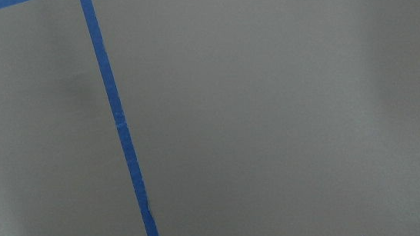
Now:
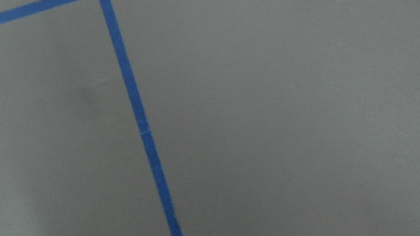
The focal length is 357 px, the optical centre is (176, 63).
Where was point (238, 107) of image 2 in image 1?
[215, 101]
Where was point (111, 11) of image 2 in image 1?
[89, 3]
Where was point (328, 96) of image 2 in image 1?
[304, 92]
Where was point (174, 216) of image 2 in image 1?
[148, 209]
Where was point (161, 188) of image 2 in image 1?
[136, 181]
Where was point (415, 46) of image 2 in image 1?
[390, 44]
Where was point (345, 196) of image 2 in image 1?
[318, 192]
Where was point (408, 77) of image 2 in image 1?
[383, 75]
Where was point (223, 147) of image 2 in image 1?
[199, 142]
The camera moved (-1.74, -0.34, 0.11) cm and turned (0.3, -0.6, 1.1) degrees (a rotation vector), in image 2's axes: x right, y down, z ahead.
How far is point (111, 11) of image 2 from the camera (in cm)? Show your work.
Match in image 1: (89, 3)
Lens distortion: small
Without the rotation = (89, 3) rotated by (-0.3, 0.6, -1.1) degrees = (92, 7)
Shift in x = 92 - 111 = -19 px
Pixels from centre = 92 - 176 = -84 px
Depth = (focal length × move right - pixels from centre × move ahead) / shift = (357 × (-1.74) - (-84) × 0.11) / (-19) = (-621.18 - (-9.24)) / (-19) = -611.94 / (-19) = 32.2 cm
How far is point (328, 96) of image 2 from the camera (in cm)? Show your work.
Match in image 1: (304, 92)
Lens distortion: small
Without the rotation = (304, 92) rotated by (-0.3, 0.6, -1.1) degrees = (309, 91)
Shift in x = 309 - 328 = -19 px
Pixels from centre = 309 - 176 = 133 px
Depth = (focal length × move right - pixels from centre × move ahead) / shift = (357 × (-1.74) - 133 × 0.11) / (-19) = (-621.18 - 14.63) / (-19) = -635.81 / (-19) = 33.5 cm
